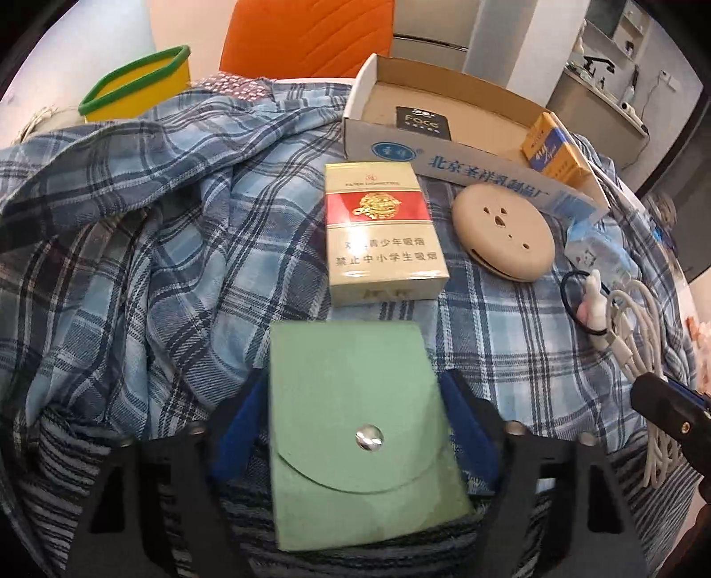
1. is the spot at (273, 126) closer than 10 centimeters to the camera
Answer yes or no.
no
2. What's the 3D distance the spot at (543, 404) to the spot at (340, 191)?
17.0 centimeters
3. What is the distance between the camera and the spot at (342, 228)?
13.1 centimeters
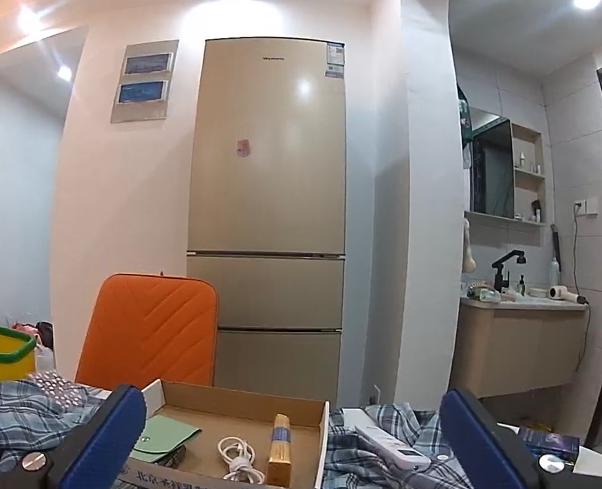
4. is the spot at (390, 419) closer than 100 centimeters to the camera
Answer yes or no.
yes
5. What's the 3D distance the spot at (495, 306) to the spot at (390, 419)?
104.3 centimeters
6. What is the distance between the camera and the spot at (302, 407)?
42.0 centimeters
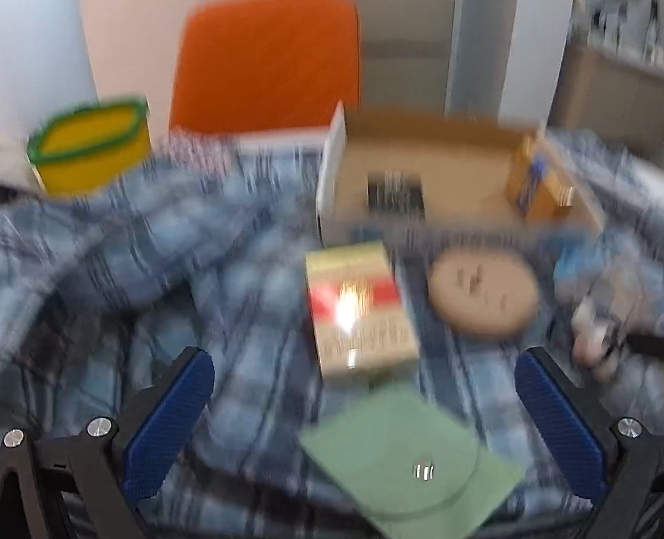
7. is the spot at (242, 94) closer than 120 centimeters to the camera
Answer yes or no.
yes
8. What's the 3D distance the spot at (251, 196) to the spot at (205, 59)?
41.4 centimeters
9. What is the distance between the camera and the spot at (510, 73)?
102.2 centimeters
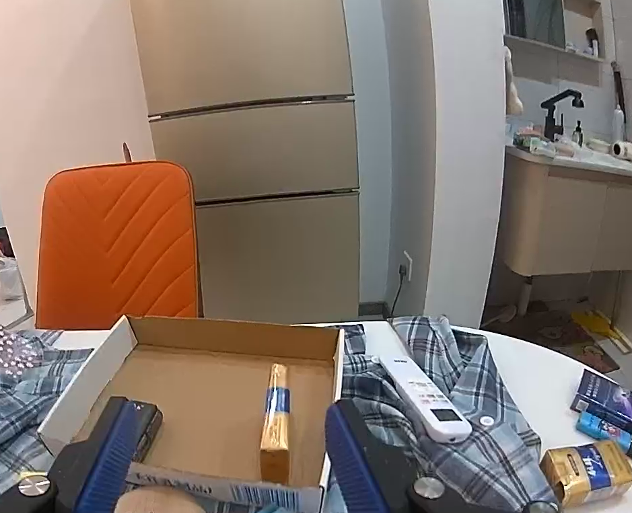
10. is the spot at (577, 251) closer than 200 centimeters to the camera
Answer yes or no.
yes
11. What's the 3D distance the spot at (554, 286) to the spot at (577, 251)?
63.9 centimeters
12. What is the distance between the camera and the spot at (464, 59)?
104.9 centimeters
